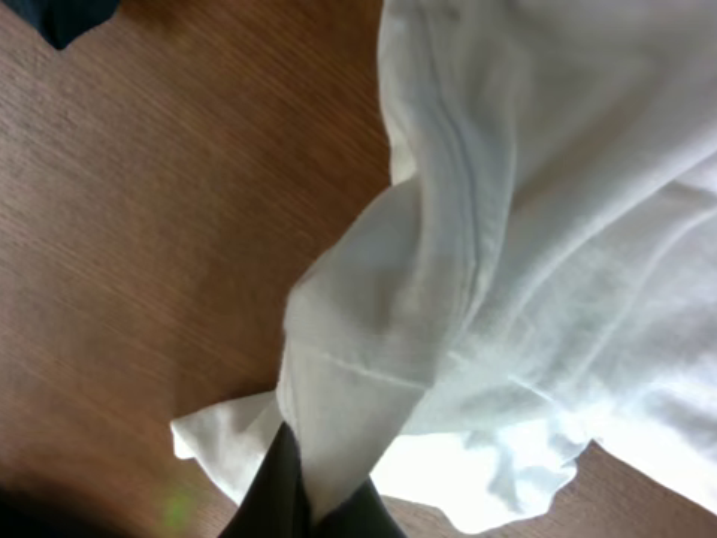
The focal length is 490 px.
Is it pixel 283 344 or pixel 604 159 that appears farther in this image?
pixel 283 344

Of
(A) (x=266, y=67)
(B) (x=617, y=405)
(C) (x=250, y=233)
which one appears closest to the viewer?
(A) (x=266, y=67)

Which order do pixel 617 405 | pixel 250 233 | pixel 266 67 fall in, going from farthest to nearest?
1. pixel 617 405
2. pixel 250 233
3. pixel 266 67

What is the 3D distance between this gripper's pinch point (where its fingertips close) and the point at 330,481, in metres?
0.03

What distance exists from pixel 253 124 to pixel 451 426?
13.7cm

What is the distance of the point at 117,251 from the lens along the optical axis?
0.18 metres

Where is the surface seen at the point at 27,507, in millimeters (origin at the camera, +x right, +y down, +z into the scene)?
(-172, 124, 236)

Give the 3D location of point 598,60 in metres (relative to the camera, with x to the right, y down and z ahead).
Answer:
(0.075, -0.066, 0.159)

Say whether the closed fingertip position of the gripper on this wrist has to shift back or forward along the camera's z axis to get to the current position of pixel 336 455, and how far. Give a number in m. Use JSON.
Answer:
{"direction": "back", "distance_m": 0.019}

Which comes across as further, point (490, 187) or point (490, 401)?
point (490, 401)

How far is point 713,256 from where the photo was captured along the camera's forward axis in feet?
0.60

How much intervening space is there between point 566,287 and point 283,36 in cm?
13.3

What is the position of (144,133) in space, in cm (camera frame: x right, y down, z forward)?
(-7.6, -4.8, 16.5)

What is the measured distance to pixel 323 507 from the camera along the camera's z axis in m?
0.06

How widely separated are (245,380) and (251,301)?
0.04m

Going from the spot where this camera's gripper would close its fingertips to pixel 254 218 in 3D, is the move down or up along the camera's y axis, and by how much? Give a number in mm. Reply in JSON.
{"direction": "up", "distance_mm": 52}

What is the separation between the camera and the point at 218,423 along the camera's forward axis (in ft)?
0.69

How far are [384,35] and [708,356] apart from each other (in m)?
0.17

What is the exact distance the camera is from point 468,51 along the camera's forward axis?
15.5 centimetres

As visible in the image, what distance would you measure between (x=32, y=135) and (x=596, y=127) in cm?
19.5

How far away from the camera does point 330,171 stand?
6.73 inches

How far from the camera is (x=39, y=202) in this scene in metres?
0.17

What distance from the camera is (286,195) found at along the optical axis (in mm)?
174

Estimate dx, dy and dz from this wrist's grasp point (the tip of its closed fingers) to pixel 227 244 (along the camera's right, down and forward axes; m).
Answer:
(-0.041, -0.043, 0.086)

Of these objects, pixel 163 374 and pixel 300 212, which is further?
pixel 163 374

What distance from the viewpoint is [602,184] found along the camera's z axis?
16.8 cm

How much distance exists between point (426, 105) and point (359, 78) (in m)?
0.02
